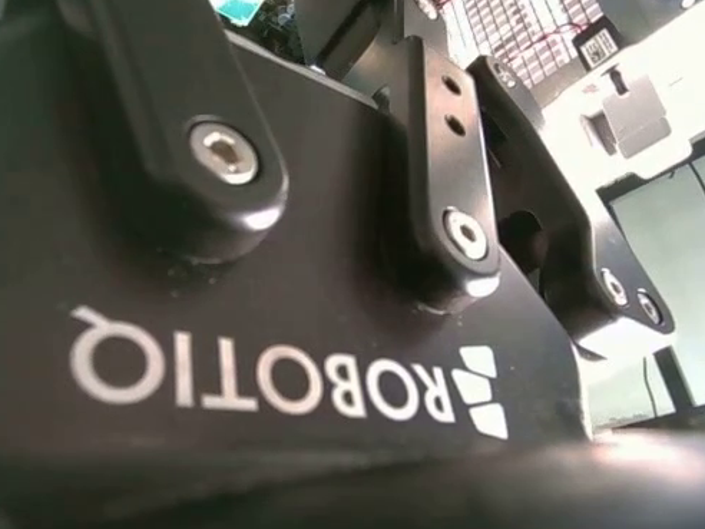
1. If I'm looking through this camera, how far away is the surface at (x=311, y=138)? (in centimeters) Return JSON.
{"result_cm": 9.6}
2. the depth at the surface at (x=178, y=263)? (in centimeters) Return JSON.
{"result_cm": 6.7}
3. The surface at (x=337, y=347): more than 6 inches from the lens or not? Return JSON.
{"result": false}
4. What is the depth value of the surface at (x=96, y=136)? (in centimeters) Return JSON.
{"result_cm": 7.0}
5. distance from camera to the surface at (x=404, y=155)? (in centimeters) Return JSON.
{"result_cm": 9.9}
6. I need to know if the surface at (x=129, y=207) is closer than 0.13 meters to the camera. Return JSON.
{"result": true}
